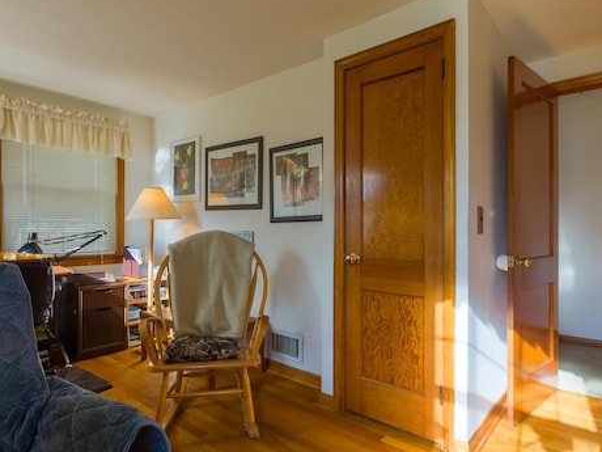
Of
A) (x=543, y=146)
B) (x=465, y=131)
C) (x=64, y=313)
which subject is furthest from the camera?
(x=64, y=313)

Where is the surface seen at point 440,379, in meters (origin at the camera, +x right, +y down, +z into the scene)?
(0.70, 0.76, 1.86)

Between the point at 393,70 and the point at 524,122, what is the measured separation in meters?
0.79

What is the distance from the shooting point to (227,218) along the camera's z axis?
11.5ft

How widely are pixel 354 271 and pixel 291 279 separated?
30.7 inches

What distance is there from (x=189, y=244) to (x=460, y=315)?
1.66 m

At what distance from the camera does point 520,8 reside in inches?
78.7

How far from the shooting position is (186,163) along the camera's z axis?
3.89 meters

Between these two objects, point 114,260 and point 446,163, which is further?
point 114,260

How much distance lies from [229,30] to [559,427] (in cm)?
298

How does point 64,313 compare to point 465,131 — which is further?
point 64,313

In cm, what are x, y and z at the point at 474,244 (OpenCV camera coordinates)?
(87, 9, 186)

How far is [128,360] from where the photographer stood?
3.29 metres

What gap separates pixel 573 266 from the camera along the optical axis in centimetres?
354

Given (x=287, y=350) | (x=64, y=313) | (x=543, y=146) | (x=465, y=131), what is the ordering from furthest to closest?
1. (x=64, y=313)
2. (x=287, y=350)
3. (x=543, y=146)
4. (x=465, y=131)

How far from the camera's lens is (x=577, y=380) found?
8.55 feet

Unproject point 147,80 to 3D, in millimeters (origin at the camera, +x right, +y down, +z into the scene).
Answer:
(-1234, -1179, 3283)

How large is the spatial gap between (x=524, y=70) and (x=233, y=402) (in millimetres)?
2611

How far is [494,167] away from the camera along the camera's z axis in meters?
2.10

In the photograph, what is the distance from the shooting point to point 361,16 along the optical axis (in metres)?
2.16

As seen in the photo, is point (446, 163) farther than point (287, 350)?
No

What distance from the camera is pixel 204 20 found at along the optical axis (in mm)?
2305

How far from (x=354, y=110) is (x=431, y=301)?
3.83ft
